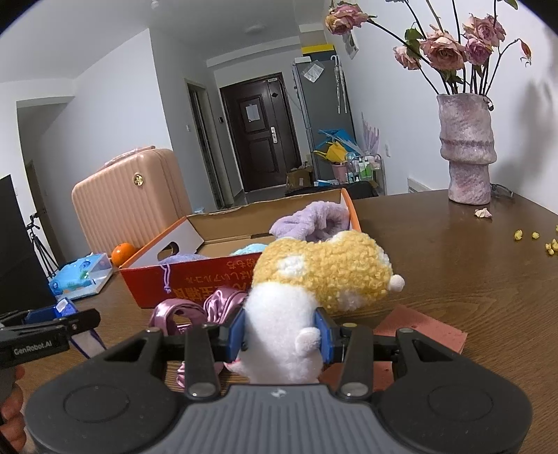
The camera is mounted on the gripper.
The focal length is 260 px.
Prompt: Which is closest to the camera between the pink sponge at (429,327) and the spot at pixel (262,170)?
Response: The pink sponge at (429,327), it seems.

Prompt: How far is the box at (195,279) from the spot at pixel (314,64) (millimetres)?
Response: Just about 3011 mm.

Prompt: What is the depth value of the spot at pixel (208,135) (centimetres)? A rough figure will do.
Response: About 363 cm.

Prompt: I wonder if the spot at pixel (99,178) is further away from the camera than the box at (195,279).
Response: Yep.

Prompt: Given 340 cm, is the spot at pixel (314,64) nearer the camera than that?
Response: Yep.

